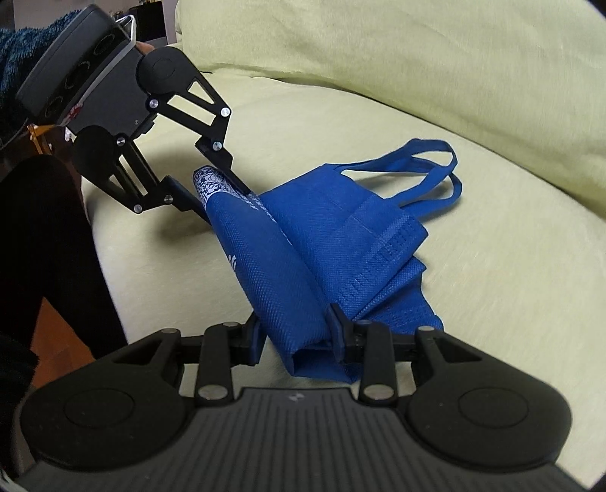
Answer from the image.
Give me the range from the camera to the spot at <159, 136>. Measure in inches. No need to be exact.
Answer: Approximately 18 inches
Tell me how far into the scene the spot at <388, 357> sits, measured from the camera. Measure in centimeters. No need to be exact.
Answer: Approximately 7 centimeters
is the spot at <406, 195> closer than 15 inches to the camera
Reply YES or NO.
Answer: YES
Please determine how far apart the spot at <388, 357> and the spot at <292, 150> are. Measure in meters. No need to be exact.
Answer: Approximately 0.33 meters
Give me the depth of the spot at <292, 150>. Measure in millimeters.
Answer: Approximately 360 millimeters
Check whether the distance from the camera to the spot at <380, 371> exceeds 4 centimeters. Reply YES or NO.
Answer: YES
